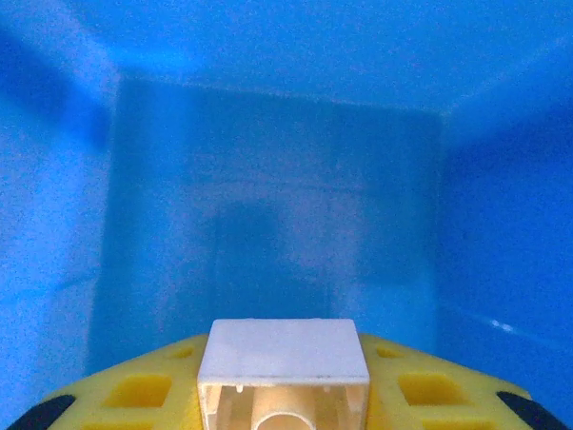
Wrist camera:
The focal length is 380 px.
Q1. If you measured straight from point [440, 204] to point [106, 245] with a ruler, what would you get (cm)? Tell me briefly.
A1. It comes to 12 centimetres.

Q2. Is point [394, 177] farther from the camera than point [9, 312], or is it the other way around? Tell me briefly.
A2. It would be point [394, 177].

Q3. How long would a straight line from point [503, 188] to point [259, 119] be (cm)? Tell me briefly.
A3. They're about 8 centimetres apart.

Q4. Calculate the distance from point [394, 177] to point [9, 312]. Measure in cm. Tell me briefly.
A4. approx 13 centimetres

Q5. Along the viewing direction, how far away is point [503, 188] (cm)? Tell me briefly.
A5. That's 11 centimetres.

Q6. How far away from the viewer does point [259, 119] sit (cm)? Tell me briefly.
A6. 14 centimetres or so.

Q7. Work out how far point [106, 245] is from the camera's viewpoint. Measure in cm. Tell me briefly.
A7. Somewhere near 13 centimetres.

